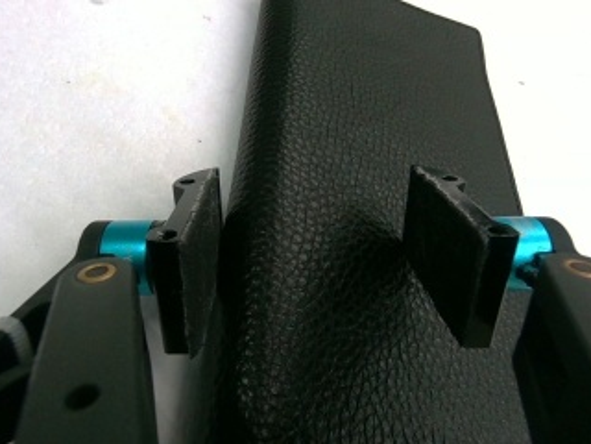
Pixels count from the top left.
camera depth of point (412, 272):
10.2 centimetres
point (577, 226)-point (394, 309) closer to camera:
point (394, 309)
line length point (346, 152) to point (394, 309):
4.6 centimetres
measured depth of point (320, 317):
8.8 centimetres
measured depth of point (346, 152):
11.5 centimetres
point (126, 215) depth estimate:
10.4 centimetres
